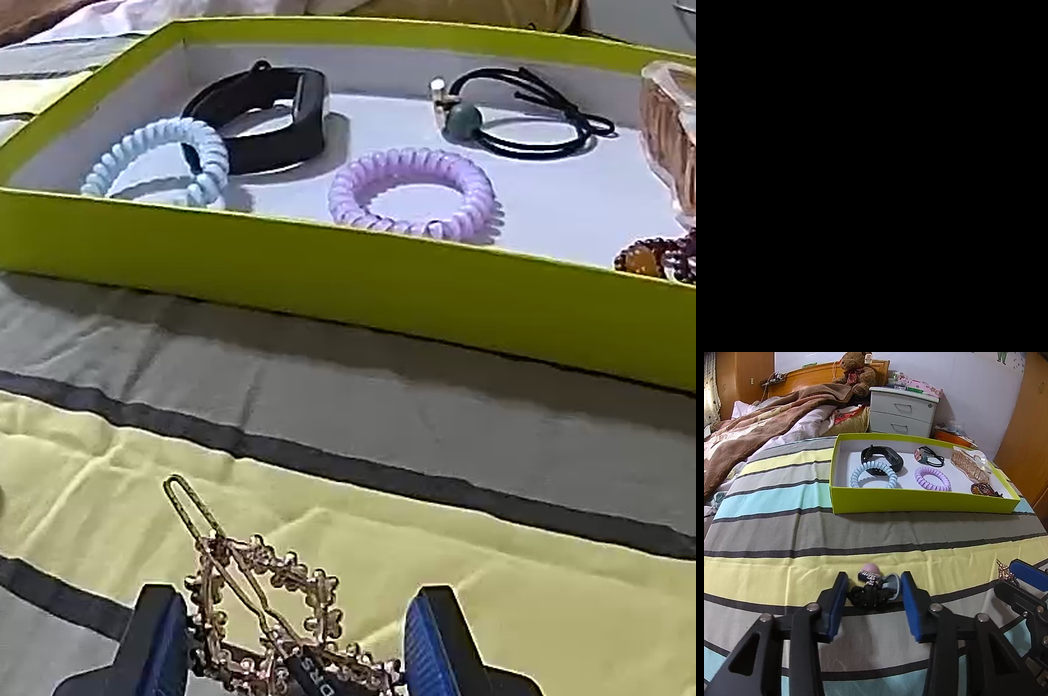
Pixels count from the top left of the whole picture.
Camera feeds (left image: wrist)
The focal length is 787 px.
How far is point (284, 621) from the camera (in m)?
0.13
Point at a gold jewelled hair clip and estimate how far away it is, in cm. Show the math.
Location: (295, 653)
Opposite edges: (221, 684), (337, 595)
Size in pixels = √((337 - 221)² + (684 - 595)²) = 146 px
Physical size ≈ 2.4 cm
Distance = focal length · physical size / size in pixels = 787 · 2.4 / 146 = 12.9 cm
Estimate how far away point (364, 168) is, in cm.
24.5
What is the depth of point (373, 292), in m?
0.19
